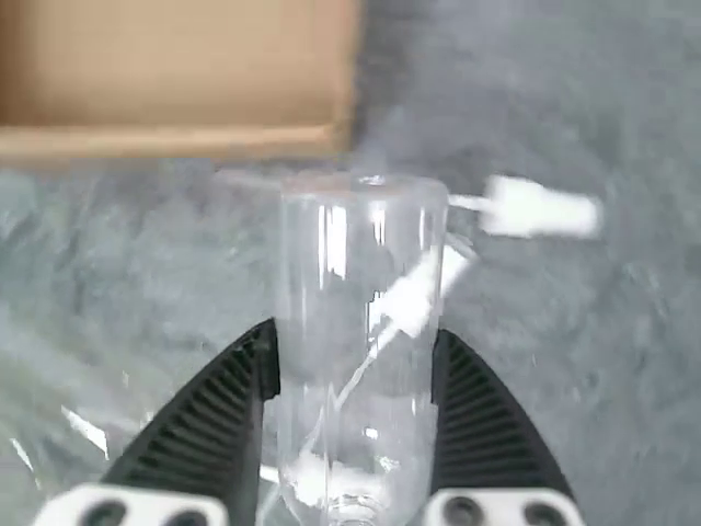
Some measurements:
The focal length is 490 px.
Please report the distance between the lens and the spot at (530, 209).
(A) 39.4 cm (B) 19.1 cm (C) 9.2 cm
B
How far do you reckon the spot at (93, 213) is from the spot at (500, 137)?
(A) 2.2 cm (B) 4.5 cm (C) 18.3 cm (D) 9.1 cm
C
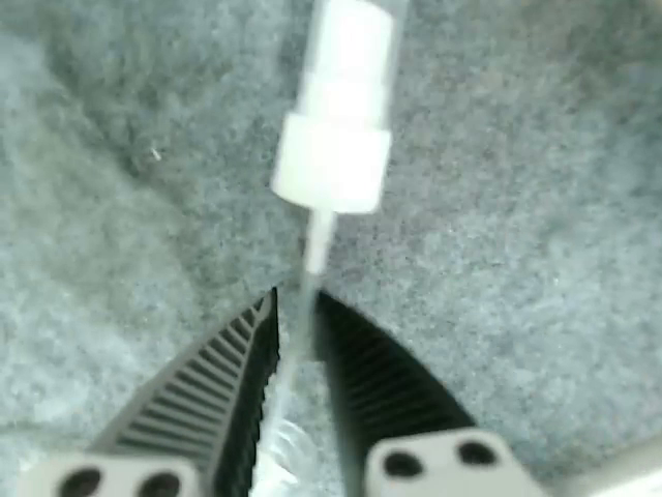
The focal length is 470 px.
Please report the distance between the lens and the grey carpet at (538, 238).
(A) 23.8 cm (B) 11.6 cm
B
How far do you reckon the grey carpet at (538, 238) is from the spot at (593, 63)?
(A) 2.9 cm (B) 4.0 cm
B
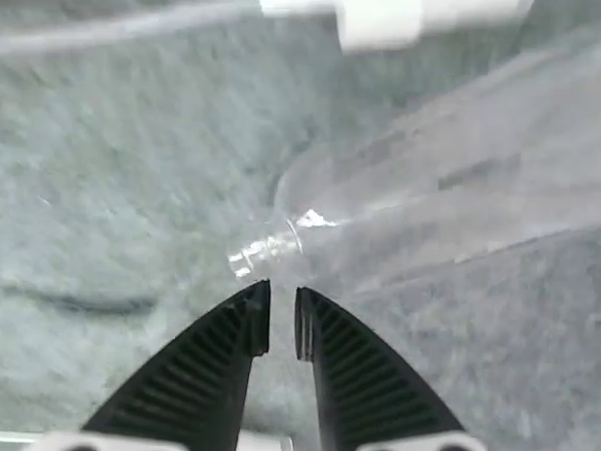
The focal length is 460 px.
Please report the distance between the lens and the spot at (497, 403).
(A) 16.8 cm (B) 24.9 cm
A
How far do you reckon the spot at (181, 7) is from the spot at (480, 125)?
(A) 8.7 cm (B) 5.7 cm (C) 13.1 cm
A
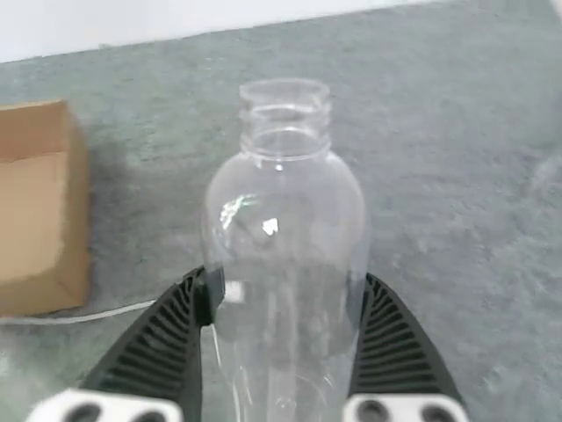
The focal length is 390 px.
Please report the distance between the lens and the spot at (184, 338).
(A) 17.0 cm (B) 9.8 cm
B
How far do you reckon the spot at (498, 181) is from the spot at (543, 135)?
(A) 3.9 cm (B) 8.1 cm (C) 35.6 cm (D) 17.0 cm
B
